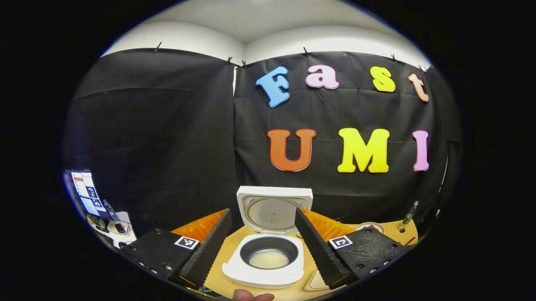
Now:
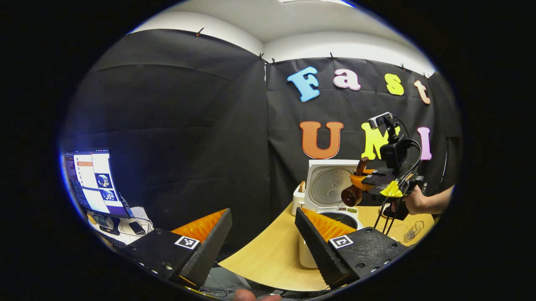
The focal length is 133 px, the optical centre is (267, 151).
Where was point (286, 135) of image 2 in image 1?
[253, 145]
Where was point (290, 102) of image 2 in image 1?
[259, 109]
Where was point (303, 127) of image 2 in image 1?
[271, 136]
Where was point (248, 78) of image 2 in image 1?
[213, 87]
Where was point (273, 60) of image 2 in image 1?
[243, 63]
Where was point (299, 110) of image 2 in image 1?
[267, 117]
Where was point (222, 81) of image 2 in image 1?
[182, 95]
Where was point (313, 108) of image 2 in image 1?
[282, 114]
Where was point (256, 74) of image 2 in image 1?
[224, 80]
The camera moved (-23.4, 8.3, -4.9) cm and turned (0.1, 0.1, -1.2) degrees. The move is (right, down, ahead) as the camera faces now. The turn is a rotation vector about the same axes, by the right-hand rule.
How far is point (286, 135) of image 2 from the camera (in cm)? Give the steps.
Match in image 1: (253, 145)
Lens distortion: small
With the camera's turn undone = (253, 145) rotated by (-0.1, -0.1, 1.2) degrees = (253, 145)
Shift in x = 253 - 286 = -33 px
Pixels from centre = 253 - 267 = -14 px
Depth = (focal length · move right - pixels from centre · move ahead) / shift = (133 · (-23.4) - (-14) · (-4.9)) / (-33) = (-3112.2 - 68.6) / (-33) = -3180.8 / (-33) = 96.4 cm
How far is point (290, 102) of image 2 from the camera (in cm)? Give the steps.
Match in image 1: (259, 109)
Lens distortion: too large to triangulate
Depth ≈ 95.1 cm
